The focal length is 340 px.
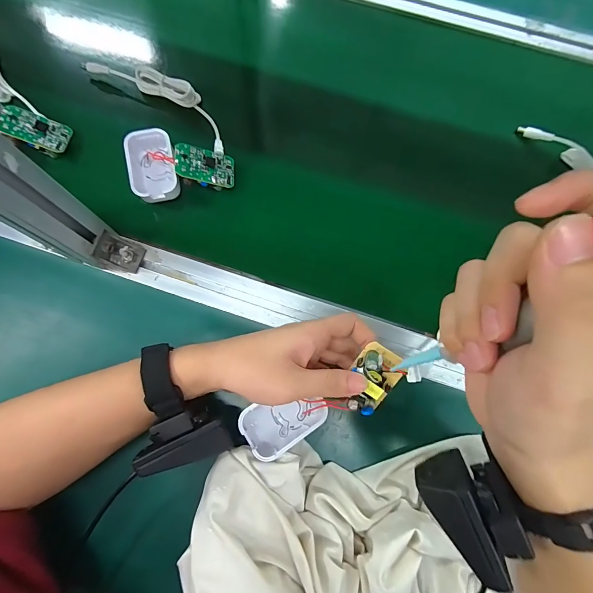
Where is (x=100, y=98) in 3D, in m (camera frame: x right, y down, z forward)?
(-0.243, -0.245, 0.416)

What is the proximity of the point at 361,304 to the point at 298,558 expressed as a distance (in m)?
0.36

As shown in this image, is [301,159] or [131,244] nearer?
[131,244]

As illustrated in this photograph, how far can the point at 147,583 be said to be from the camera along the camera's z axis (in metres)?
0.28

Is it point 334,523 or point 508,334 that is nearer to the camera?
point 508,334

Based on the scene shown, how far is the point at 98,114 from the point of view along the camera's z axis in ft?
1.35

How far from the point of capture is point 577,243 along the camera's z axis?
0.11m

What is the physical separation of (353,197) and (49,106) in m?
0.40

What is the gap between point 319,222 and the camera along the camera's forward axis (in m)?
0.52

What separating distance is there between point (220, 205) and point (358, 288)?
244 millimetres

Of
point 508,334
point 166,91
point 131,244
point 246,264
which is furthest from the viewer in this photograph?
point 246,264

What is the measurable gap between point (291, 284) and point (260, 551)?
344 mm

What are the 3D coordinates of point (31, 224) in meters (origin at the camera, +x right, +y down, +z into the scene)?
(-0.203, -0.055, 0.258)

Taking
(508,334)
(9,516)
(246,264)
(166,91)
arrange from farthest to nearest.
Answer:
(246,264) > (166,91) > (9,516) > (508,334)

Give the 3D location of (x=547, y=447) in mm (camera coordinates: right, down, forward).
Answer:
(104, 63, 140)

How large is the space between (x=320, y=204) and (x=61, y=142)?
0.33 meters

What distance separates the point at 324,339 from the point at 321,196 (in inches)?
11.78

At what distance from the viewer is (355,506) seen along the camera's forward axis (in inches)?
10.91

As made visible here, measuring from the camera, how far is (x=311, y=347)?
0.871ft

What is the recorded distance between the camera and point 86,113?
0.41 m

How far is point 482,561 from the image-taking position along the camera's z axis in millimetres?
178

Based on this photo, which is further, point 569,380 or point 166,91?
point 166,91

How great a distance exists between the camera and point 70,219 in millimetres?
283
